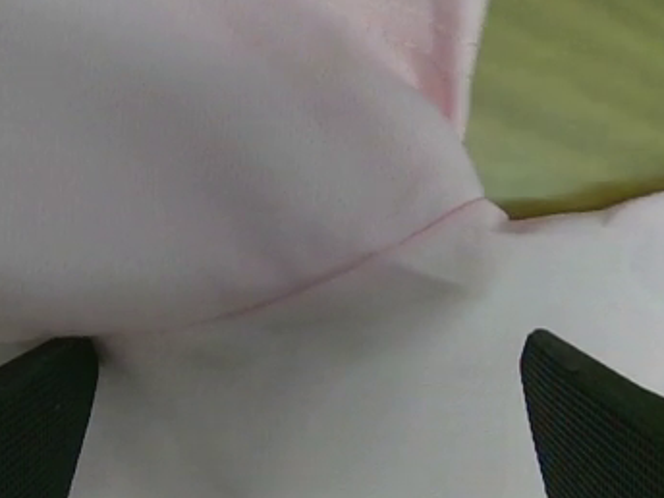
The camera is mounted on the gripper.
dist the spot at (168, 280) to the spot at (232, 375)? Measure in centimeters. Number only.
2.7

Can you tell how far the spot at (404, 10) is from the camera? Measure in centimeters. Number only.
15.6

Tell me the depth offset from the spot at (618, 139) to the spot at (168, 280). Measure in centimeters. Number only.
-2.7

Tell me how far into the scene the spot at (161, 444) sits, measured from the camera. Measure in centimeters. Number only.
16.3

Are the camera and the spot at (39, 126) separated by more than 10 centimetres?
Yes

